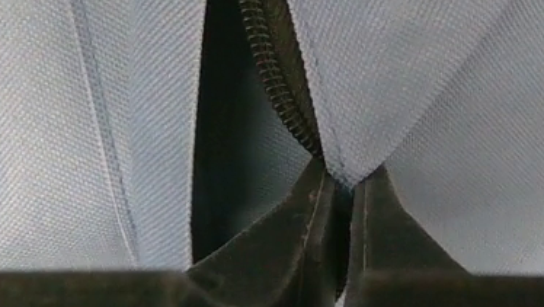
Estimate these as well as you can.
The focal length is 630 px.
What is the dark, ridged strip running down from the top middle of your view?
It's a row of zipper teeth along the edge of the fabric.
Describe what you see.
Dark gripper fingers at the bottom are pinching the edge of a pale blue-grey woven fabric item, possibly a bag, with a partly open zipper and a dark gap inside.
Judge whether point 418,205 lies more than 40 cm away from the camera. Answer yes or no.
No
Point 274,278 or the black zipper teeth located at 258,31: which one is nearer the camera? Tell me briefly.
Point 274,278 is nearer the lens.
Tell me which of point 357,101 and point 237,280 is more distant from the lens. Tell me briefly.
Point 357,101 is the farther one.
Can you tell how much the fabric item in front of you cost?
No, I can't tell its price from the photo.
